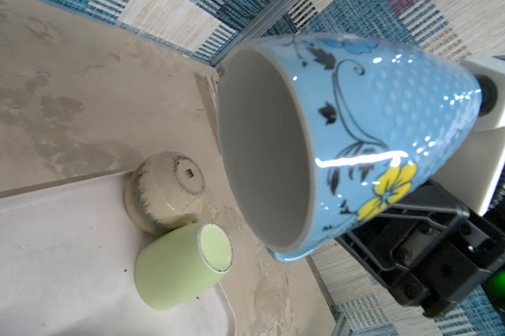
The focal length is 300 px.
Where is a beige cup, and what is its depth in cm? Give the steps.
Pixel: (164, 192)
Opposite edges: (126, 207), (203, 176)
Span in the image = √((203 − 126)² + (207 − 176)²) = 83 px
True span ≈ 10.8 cm
Distance from the camera = focal length × true span / span in the image = 300 × 10.8 / 83 = 39.0 cm
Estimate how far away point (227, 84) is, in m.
0.133
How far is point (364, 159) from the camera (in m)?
0.094
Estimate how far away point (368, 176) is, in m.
0.096
